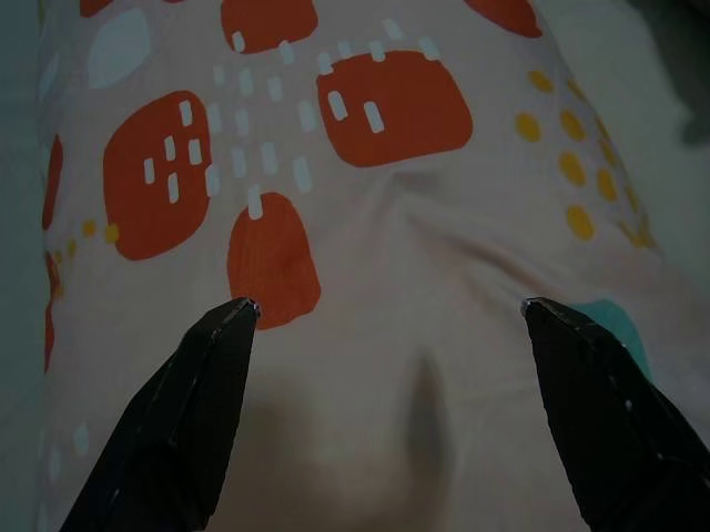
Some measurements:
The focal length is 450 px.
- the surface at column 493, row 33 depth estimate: 238mm
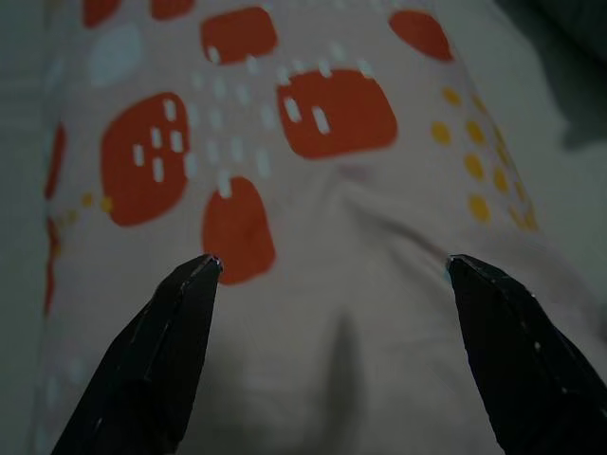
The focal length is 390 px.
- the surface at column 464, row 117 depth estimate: 243mm
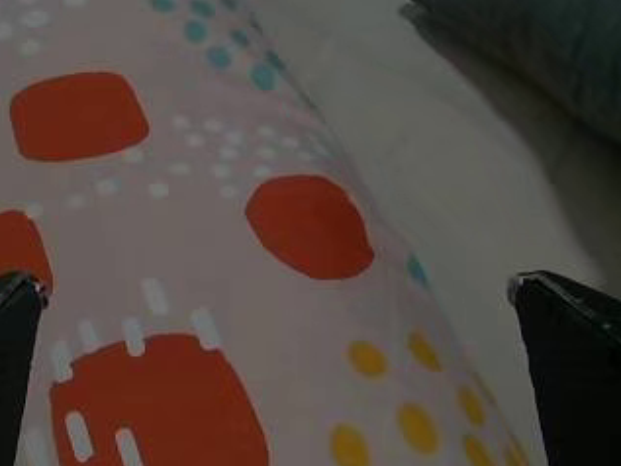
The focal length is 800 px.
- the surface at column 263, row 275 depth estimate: 303mm
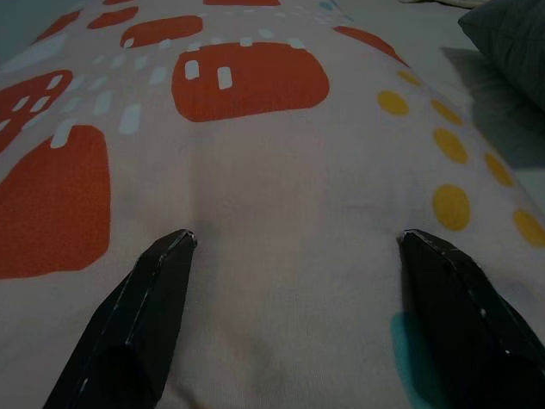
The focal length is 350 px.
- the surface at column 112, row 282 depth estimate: 99mm
